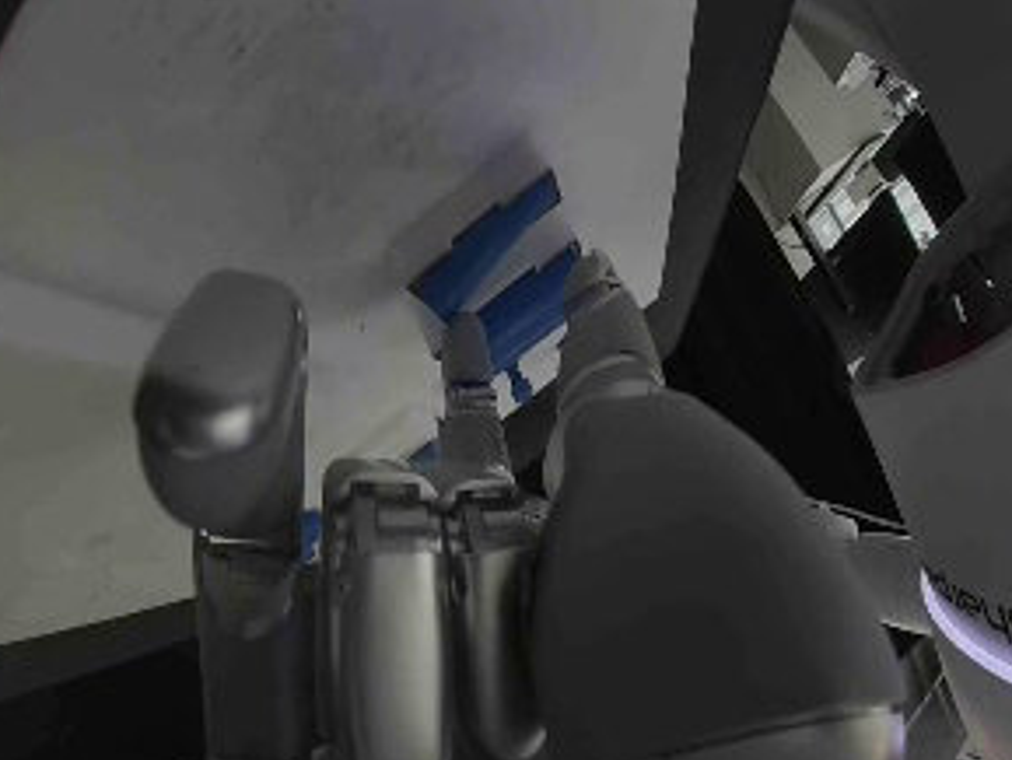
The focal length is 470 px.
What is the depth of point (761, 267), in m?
1.416
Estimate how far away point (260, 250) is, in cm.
10.5
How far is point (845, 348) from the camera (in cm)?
147.0
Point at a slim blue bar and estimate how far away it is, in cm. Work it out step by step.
Position in the image: (495, 232)
Endpoints: (428, 305), (554, 179)
Size in pixels = √((554 − 428)² + (305 − 179)²) = 178 px
Physical size ≈ 5.2 cm
Depth = focal length × physical size / size in pixels = 470 × 5.2 / 178 = 13.7 cm
